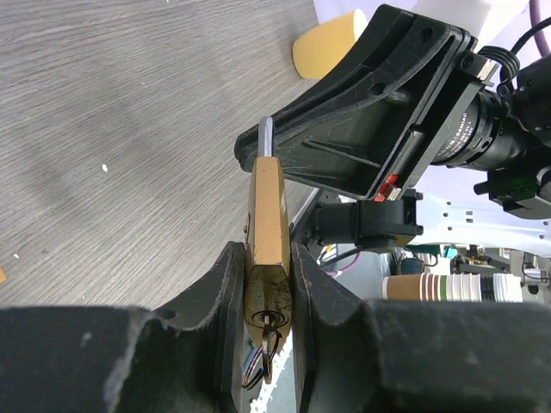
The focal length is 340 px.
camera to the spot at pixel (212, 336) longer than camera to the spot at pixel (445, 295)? No
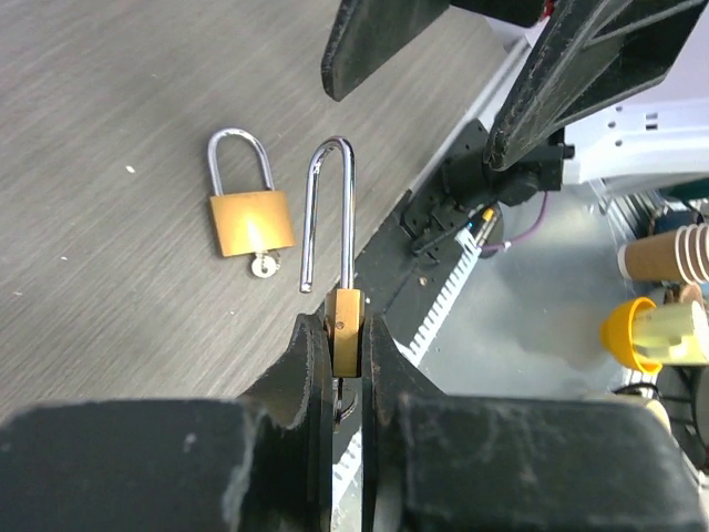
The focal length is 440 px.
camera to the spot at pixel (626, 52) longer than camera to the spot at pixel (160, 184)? No
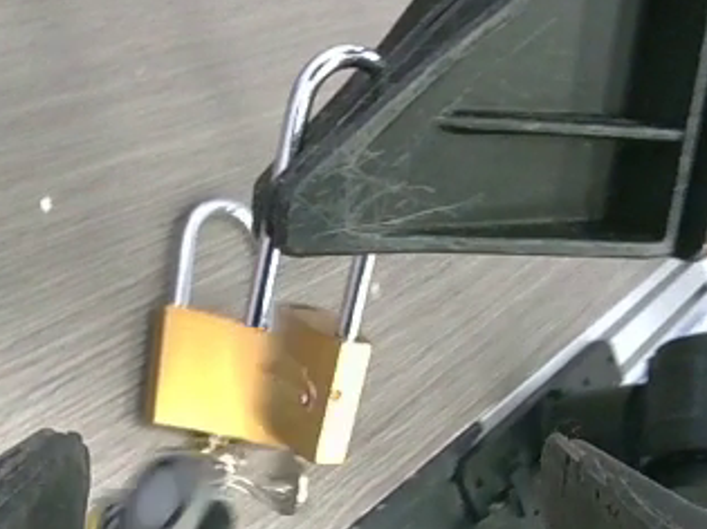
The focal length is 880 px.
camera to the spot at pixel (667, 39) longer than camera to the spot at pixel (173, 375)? No
